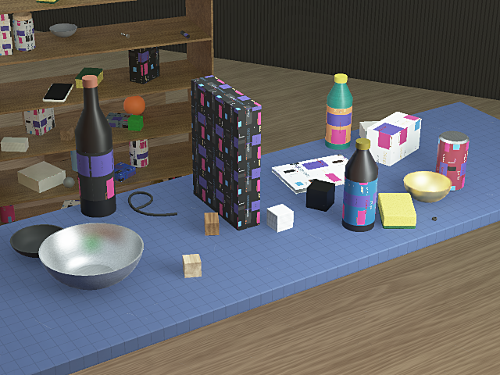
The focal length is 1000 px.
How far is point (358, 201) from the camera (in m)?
2.044
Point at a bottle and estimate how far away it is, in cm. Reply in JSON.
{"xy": [360, 189], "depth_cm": 203.1}
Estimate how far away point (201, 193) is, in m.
2.185
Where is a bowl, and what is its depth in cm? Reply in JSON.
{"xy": [32, 238], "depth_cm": 202.8}
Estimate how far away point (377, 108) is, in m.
4.711
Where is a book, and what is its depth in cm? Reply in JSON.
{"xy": [311, 172], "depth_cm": 230.3}
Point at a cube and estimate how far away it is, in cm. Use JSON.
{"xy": [280, 218], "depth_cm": 206.0}
